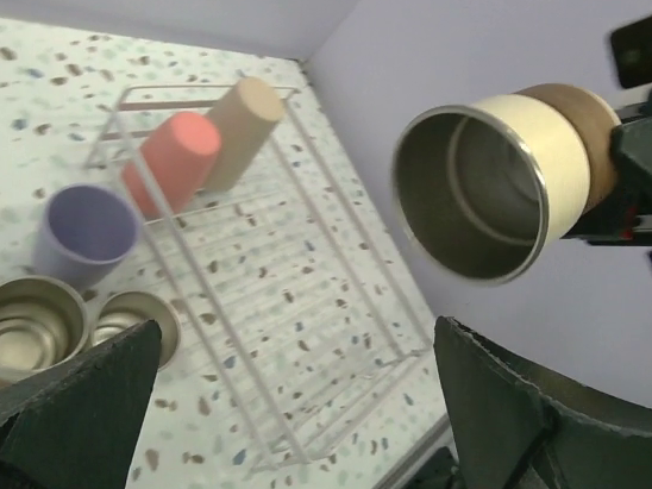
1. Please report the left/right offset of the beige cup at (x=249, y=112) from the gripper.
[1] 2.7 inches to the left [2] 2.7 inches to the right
[1] 2.7 inches to the left
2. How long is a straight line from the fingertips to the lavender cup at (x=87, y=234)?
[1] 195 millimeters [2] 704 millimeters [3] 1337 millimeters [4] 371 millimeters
[4] 371 millimeters
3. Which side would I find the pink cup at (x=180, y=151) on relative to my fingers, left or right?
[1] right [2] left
[2] left
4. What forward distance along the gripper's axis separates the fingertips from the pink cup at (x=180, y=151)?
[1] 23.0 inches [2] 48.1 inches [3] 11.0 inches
[3] 11.0 inches
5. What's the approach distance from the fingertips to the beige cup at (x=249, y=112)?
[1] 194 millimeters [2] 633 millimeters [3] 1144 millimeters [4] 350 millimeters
[4] 350 millimeters
